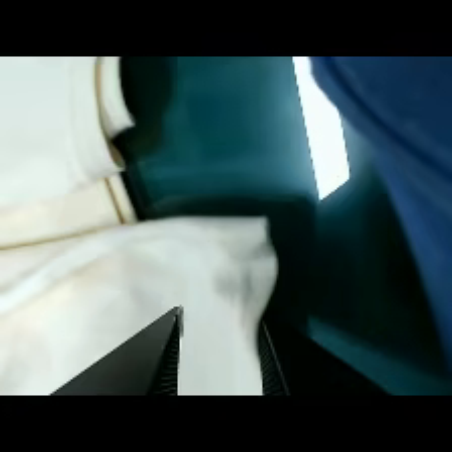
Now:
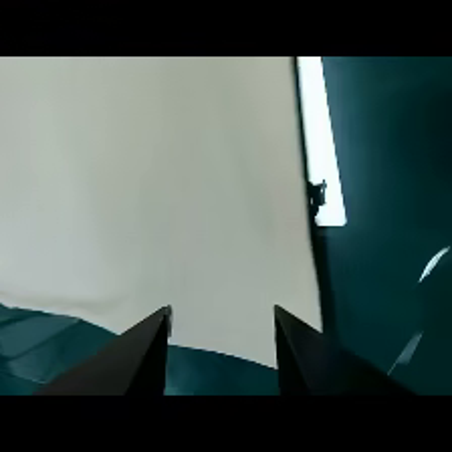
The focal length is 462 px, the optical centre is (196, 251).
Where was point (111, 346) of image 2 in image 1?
on the gripper
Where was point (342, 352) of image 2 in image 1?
on the gripper
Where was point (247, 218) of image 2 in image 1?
out of view
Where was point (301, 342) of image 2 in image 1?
on the gripper
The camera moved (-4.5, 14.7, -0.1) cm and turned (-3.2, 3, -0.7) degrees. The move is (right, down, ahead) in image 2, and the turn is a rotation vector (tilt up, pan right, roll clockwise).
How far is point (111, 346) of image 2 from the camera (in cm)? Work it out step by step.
Match in image 1: it moves with the camera, so can't triangulate
Depth ≈ 13.1 cm
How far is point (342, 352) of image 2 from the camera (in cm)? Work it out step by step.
Match in image 1: it moves with the camera, so can't triangulate
Depth ≈ 12.9 cm
